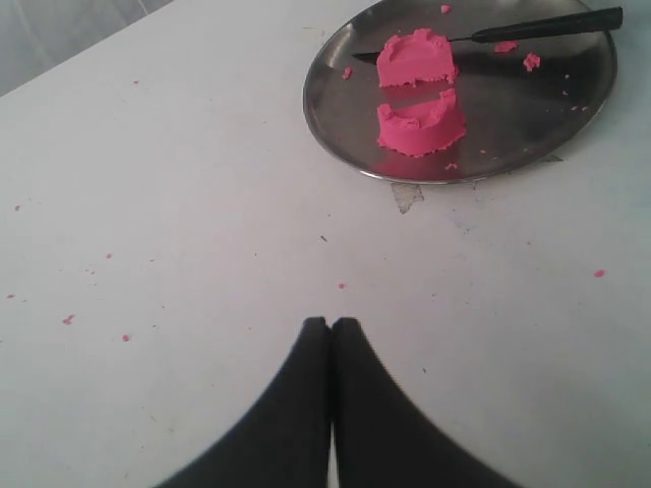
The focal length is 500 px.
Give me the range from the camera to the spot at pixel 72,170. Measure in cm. Estimated at 51.4 centimeters.
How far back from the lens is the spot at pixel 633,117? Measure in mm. That's 378 millimeters.
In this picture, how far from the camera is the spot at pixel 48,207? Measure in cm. It's roughly 48.9 centimeters from the lens.
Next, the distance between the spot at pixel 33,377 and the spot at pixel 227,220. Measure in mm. About 184 millimeters.
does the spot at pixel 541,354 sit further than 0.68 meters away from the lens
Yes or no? no
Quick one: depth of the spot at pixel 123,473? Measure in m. Looks like 0.317 meters.
